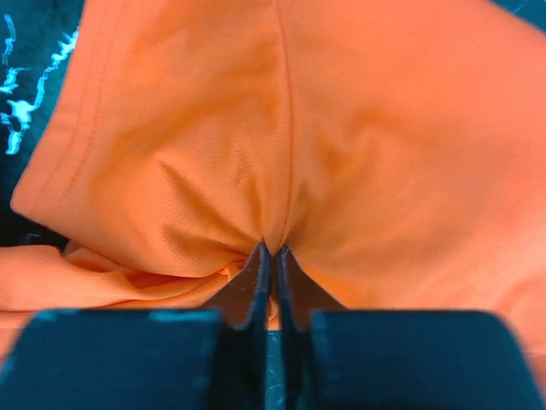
**Question:** lateral delta fingertips to the orange fabric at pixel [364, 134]
**Answer:** My estimate is 4.2 centimeters to the right.

**Question:** Tell me whether the jaws would still fall short of the orange fabric once pushed 3 centimeters along their axis. (Y/N)
**Answer:** Y

